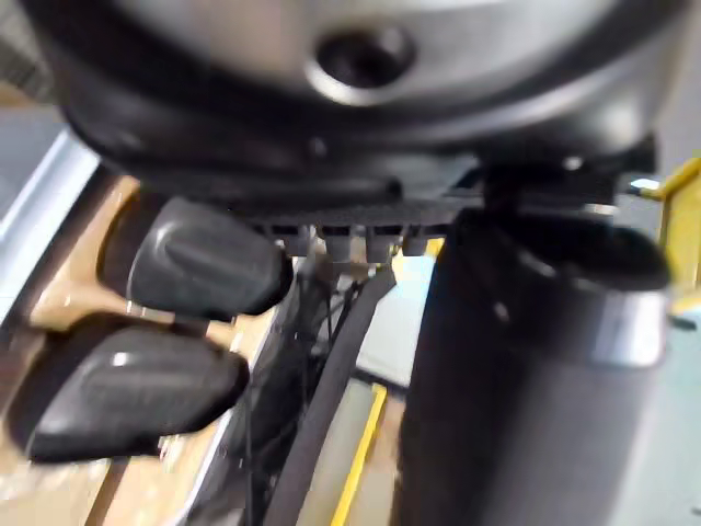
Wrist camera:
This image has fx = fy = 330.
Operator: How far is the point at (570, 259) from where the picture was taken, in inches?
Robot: Looks like 1.7 inches.
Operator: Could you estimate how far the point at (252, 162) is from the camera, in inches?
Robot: It's 2.0 inches away.
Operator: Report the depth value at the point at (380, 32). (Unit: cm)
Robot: Somewhere near 3.8 centimetres.
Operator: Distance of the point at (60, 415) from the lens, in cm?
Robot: I'd say 28.2 centimetres.
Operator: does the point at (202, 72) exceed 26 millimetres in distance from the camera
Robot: yes
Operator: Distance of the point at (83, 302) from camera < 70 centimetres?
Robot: yes
